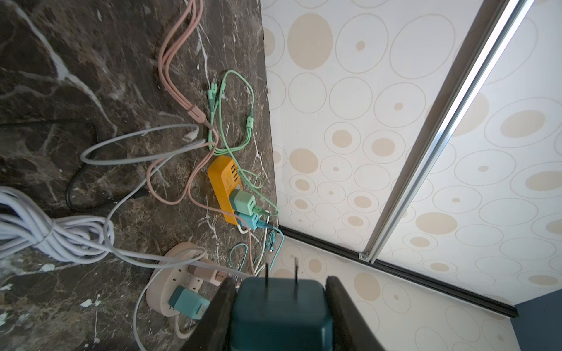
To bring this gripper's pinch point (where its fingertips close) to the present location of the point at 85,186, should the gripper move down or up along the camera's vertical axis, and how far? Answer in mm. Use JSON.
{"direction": "up", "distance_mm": 41}

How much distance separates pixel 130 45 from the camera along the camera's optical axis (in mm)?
197

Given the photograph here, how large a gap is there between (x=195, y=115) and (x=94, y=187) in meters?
0.13

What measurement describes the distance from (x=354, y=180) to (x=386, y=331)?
1.789 feet

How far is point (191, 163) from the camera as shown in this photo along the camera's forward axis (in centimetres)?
31.3

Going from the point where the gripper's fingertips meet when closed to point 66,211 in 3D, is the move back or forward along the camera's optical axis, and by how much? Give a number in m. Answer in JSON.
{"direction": "forward", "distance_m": 0.084}

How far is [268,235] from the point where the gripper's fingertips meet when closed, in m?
0.73

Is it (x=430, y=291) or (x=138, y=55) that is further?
(x=430, y=291)

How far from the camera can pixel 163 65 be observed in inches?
9.16

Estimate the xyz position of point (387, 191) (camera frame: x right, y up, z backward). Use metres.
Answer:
(0.351, -0.047, -0.629)

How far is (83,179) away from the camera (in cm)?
18.5

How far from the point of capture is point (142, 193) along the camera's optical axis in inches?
9.41

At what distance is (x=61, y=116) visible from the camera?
0.530 feet

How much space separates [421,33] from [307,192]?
538mm

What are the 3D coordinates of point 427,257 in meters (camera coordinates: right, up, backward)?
(0.567, -0.290, -0.746)

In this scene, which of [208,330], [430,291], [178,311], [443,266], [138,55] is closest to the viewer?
[208,330]

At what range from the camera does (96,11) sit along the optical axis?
168 millimetres

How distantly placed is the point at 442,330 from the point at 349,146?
0.74m

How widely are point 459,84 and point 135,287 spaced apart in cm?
63.2

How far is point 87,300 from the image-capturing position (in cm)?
21.1

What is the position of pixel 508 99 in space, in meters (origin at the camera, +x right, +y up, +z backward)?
(0.444, 0.139, -0.378)

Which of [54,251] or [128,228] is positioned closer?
[54,251]

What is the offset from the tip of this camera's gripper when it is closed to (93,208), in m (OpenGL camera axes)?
(-0.185, 0.021, -0.103)

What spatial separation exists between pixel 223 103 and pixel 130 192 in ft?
0.66

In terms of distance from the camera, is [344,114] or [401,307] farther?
[401,307]

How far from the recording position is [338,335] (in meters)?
0.07

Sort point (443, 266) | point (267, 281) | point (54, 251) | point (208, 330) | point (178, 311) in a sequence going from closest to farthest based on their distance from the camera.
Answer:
point (208, 330)
point (267, 281)
point (54, 251)
point (178, 311)
point (443, 266)
